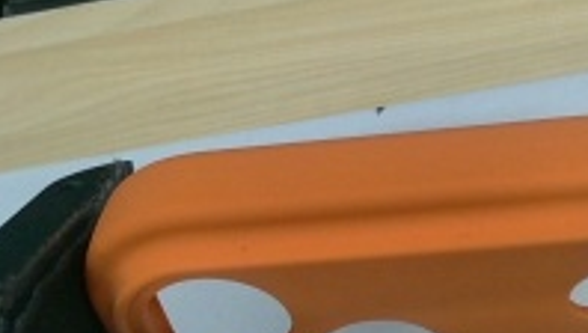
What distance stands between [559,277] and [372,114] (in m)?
0.182

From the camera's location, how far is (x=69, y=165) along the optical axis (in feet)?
0.844

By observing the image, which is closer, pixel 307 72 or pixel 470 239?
pixel 470 239

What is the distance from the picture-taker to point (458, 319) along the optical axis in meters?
0.070

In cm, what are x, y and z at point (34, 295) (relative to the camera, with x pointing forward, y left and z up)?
(6.7, 2.6, -1.3)

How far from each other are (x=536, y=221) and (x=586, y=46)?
22.3 cm

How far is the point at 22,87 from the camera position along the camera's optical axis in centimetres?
30.4

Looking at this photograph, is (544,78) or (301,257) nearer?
(301,257)

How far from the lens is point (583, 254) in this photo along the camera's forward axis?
0.205ft

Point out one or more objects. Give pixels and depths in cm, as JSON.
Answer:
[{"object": "orange case", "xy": [423, 292], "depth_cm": 6.7}]

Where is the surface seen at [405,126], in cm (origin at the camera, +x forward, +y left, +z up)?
(23.7, -4.2, 1.5)

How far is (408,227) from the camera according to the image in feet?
0.207

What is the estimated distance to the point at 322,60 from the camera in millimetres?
280

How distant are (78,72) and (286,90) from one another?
0.325 ft

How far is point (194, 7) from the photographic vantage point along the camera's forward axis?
30.5 centimetres

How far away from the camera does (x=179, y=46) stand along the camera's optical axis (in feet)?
0.976
